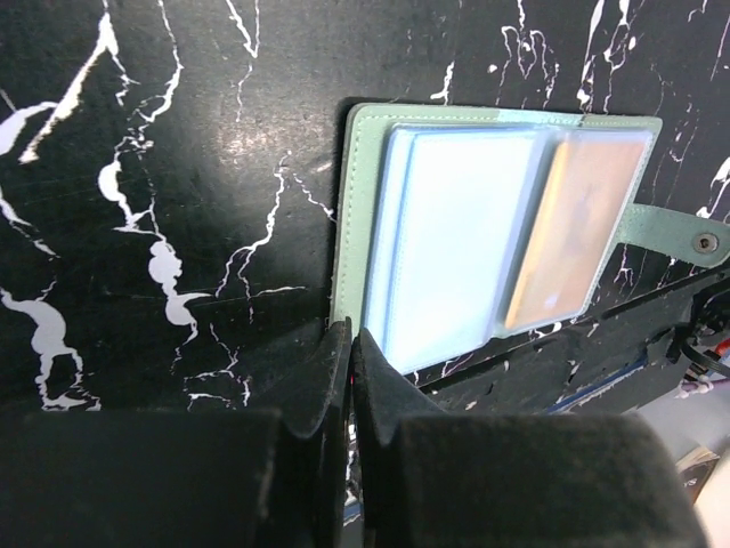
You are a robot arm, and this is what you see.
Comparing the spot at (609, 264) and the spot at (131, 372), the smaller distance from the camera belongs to the spot at (131, 372).
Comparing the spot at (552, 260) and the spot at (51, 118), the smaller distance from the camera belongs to the spot at (51, 118).
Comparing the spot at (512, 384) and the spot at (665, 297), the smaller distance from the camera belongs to the spot at (512, 384).
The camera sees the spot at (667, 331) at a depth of 0.341 m.
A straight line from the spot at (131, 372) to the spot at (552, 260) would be 0.173 m long.
